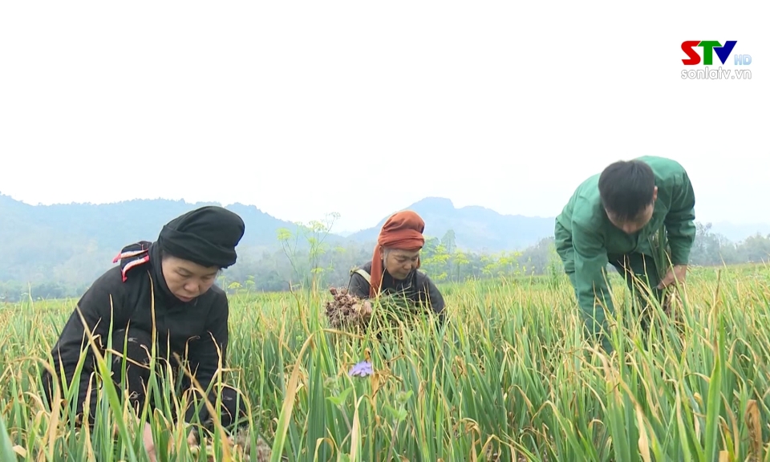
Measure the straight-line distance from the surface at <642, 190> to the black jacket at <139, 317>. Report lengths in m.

Close to 1.510 m.

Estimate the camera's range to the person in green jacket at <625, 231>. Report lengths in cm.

218.8 cm from the camera.

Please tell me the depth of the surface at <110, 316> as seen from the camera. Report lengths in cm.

Looks like 184.6 cm.

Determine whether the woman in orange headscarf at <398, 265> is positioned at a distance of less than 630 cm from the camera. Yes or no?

Yes.

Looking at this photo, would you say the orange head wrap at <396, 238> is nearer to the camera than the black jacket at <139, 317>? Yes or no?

No.

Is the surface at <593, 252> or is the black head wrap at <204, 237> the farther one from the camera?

I'd go with the surface at <593, 252>.

